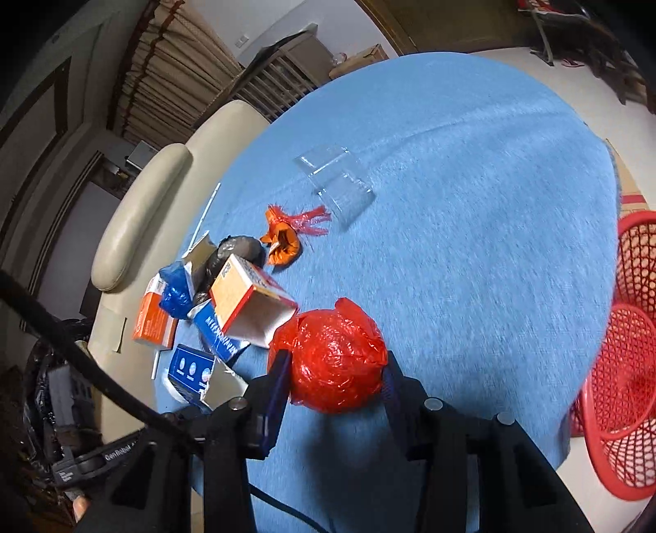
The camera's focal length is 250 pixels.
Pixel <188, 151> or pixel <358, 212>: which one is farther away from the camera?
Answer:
Pixel <188, 151>
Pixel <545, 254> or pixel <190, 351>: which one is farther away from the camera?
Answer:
Pixel <190, 351>
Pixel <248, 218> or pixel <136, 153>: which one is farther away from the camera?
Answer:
Pixel <136, 153>
